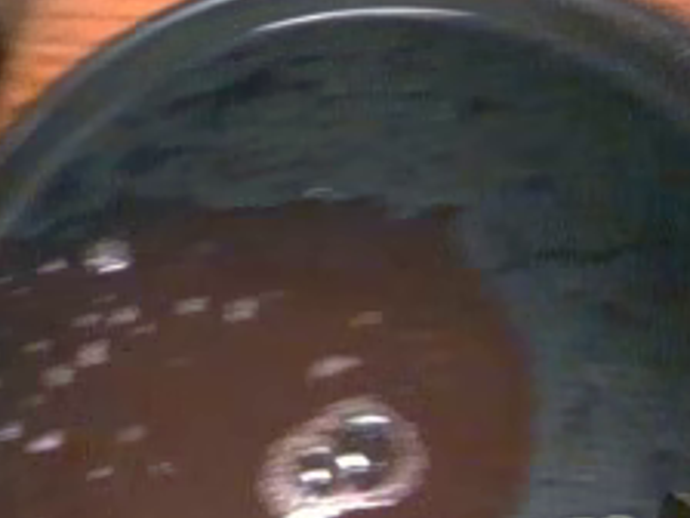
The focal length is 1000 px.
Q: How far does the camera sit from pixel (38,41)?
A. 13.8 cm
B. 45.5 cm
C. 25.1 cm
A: B.
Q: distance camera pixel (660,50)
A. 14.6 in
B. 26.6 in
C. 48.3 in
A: A.
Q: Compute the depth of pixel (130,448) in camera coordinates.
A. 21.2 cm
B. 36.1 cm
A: B.
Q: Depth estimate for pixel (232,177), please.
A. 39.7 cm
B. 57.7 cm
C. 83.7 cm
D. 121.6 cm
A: A.
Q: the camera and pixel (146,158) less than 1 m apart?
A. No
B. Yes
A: B.
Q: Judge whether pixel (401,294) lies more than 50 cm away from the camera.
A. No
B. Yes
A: A.
